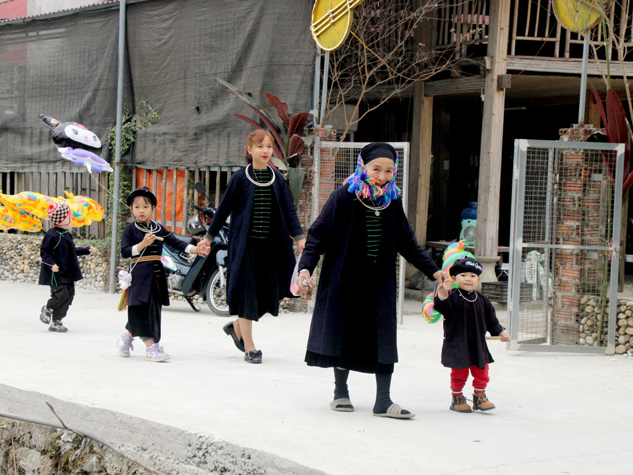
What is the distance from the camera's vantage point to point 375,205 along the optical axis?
10007mm

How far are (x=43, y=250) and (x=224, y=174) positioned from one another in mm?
6742

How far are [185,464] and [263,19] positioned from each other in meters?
12.9

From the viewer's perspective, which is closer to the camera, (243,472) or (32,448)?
(243,472)

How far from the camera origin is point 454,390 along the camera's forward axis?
10663mm

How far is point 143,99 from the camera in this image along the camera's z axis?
24706mm

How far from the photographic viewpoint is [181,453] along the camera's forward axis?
8884mm

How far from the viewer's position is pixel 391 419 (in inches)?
389

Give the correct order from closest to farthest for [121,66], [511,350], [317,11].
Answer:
1. [511,350]
2. [317,11]
3. [121,66]

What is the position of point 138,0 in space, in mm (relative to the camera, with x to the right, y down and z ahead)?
(-2699, -3585, 24253)

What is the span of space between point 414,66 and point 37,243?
7.46 m

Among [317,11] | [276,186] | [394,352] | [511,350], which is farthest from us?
[317,11]

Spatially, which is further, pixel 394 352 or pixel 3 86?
pixel 3 86

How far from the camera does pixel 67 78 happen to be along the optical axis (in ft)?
88.1

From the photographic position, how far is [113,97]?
83.1 feet

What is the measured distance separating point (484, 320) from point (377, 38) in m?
13.6

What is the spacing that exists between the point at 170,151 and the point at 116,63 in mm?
2195

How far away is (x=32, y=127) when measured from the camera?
28411mm

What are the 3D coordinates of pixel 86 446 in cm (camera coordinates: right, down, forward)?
(-146, 133, 1019)

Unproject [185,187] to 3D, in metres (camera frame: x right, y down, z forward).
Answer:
(-1.94, -0.74, 23.61)

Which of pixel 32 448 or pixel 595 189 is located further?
pixel 595 189

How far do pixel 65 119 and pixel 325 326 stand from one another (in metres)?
17.8

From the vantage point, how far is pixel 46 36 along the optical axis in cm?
2763
